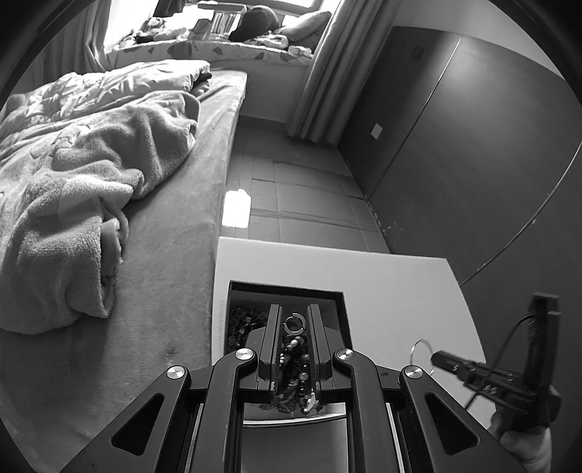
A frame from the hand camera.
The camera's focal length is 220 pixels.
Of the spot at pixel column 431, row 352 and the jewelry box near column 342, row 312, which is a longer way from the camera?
The spot at pixel column 431, row 352
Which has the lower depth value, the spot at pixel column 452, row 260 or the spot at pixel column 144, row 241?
The spot at pixel column 144, row 241
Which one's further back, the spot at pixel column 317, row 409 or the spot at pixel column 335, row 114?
The spot at pixel column 335, row 114
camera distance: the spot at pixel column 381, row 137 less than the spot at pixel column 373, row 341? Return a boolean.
False
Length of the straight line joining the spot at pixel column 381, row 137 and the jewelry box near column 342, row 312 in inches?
Roughly 50.7 inches
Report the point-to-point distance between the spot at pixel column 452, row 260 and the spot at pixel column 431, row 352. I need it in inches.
Roughly 23.8 inches
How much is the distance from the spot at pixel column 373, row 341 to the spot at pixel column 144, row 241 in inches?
Roughly 11.9 inches
